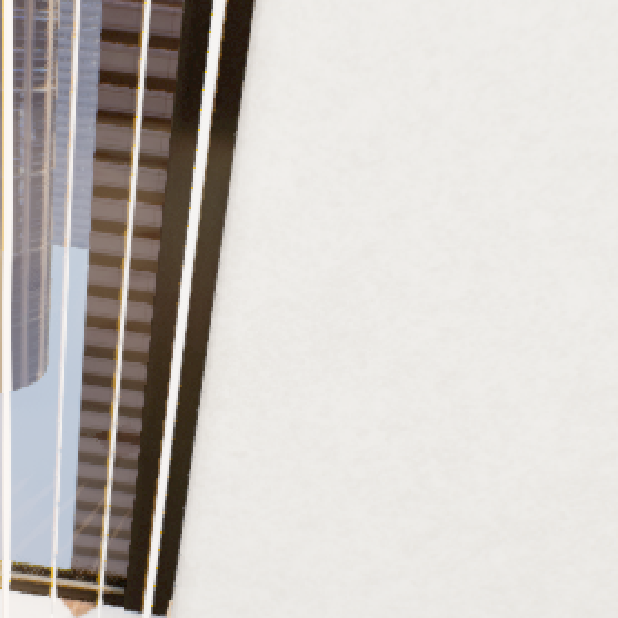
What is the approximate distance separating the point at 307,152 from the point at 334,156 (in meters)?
0.04

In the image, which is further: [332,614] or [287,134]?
[332,614]

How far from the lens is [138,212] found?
58.4m

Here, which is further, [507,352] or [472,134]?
[507,352]

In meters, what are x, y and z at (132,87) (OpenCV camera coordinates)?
(-14.07, -17.32, 54.41)

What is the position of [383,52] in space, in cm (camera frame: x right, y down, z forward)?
(9, -33, 95)

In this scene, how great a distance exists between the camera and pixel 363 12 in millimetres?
933

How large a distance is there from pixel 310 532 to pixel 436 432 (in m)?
0.29

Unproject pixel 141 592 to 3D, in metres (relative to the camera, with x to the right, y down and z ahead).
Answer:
(-0.46, 0.77, 1.86)

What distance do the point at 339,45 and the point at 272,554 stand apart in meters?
0.85

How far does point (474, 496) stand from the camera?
125cm

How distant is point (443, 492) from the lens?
1242mm

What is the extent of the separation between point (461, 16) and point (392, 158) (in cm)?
19

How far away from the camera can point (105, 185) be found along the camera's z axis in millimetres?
57189

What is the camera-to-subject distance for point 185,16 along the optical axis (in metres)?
1.31

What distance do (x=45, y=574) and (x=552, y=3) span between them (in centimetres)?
182

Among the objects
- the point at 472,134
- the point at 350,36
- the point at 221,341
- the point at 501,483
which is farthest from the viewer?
the point at 501,483

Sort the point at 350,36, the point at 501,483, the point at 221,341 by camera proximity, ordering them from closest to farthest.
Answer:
the point at 350,36 < the point at 221,341 < the point at 501,483

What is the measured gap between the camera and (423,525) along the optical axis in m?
1.27

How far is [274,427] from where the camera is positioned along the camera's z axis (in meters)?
1.17

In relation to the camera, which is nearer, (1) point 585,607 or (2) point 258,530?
(2) point 258,530

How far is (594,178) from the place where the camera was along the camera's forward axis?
105 centimetres

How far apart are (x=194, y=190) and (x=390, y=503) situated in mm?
711
